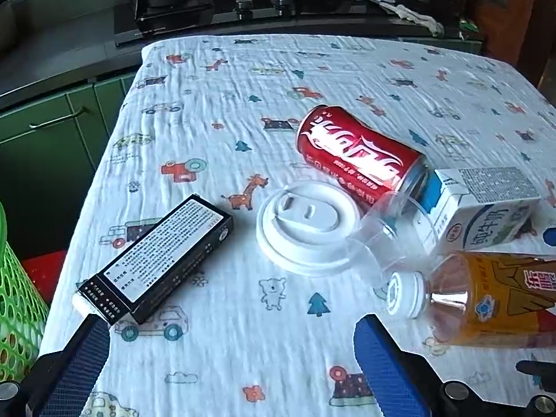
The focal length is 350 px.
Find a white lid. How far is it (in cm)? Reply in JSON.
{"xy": [309, 227], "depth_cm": 26.6}
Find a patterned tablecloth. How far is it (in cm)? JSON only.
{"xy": [229, 391], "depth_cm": 20.5}
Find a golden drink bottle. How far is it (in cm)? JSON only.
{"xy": [507, 301], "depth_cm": 16.4}
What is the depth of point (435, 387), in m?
0.067
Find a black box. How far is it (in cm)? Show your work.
Location: (156, 261)
Opposite edges: (135, 240), (175, 289)
Span in pixels = √((175 − 135)² + (289 − 240)²) = 63 px
True span ≈ 4.9 cm
Distance from the camera = focal length × true span / span in pixels = 350 × 4.9 / 63 = 27.2 cm
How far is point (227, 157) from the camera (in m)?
0.349
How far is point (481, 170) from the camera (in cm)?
23.3
